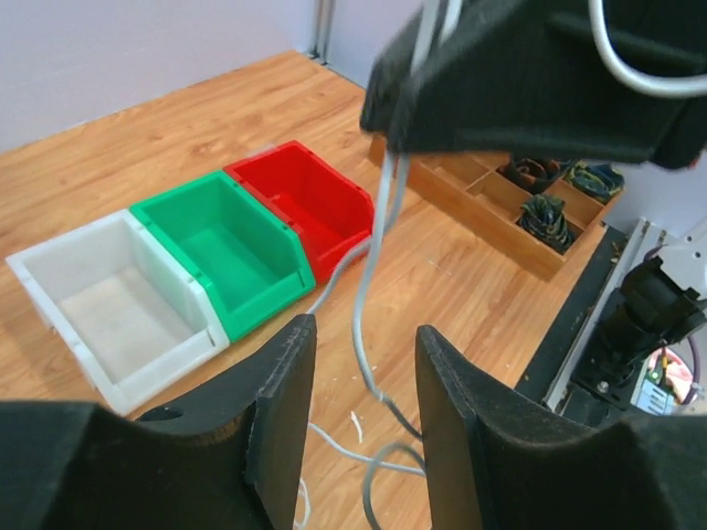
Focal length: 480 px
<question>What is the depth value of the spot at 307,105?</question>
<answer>~33.7 in</answer>
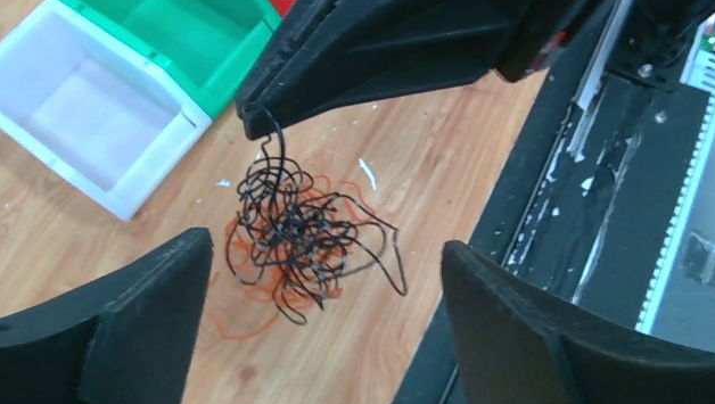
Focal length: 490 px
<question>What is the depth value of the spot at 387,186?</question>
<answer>~18.4 in</answer>
